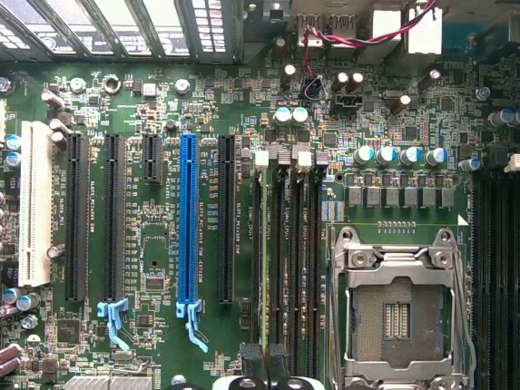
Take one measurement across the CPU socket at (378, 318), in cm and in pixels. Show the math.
Real size ≈ 7.6 cm
Opposite edges: (332, 318), (463, 320)
Apparent size = sqrt((463 - 332)^2 + (320 - 318)^2) = 131 px
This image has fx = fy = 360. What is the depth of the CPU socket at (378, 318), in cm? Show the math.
Depth = focal length * real size / apparent size = 360 * 7.6 / 131 = 20.9 cm
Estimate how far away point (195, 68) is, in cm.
20.3
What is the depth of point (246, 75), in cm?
20.3
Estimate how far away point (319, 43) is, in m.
0.189
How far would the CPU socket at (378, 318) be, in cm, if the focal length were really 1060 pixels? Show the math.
Depth = focal length * real size / apparent size = 1060 * 7.6 / 131 = 61.5 cm
